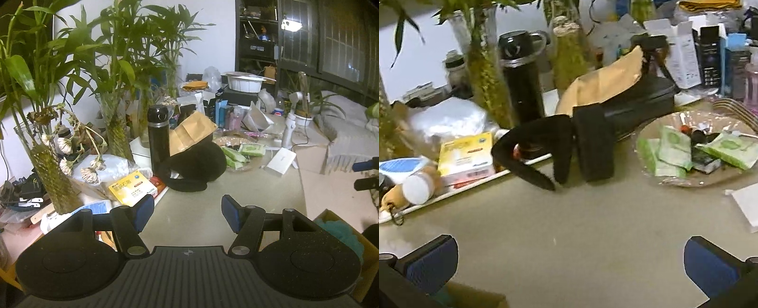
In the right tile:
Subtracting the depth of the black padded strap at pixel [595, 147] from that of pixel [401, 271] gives -416 millimetres.
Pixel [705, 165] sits 521 millimetres from the camera.
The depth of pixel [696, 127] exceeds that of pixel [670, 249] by 216 millimetres.
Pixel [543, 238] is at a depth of 473 millimetres.
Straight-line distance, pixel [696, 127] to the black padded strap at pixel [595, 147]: 242 millimetres.
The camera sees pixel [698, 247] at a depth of 123 millimetres.
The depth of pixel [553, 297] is 384 millimetres.
